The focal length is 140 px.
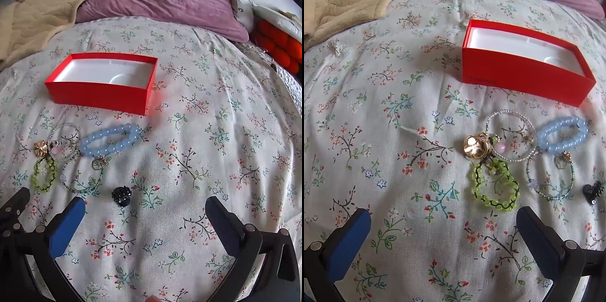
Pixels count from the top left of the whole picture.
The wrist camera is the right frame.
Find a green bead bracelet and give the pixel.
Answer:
(495, 186)

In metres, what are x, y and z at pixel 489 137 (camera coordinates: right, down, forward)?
(0.038, -0.014, 0.185)

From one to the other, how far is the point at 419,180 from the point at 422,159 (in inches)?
0.90

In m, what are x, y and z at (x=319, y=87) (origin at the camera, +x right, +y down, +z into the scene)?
(-0.297, -0.146, 0.272)

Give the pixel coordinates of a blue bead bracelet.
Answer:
[562,135]

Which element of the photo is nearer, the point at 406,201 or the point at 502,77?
the point at 406,201

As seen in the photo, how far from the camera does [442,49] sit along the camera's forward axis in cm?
24.8

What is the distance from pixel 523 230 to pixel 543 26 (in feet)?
1.39

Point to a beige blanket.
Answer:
(316, 21)

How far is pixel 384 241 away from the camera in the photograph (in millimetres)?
136

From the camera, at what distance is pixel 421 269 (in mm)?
126

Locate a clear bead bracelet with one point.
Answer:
(510, 137)

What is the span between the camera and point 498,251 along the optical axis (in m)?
0.13

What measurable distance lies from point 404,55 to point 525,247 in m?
0.32

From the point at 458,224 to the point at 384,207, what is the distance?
0.241ft

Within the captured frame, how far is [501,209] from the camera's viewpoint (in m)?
0.15

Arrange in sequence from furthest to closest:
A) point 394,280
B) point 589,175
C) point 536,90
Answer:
point 536,90, point 589,175, point 394,280

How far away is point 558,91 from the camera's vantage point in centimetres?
18.6

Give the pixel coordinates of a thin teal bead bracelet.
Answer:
[551,178]

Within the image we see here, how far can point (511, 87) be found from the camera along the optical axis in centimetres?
20.9

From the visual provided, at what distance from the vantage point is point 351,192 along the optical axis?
0.16m

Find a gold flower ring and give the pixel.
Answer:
(476, 145)

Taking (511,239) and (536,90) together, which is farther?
(536,90)
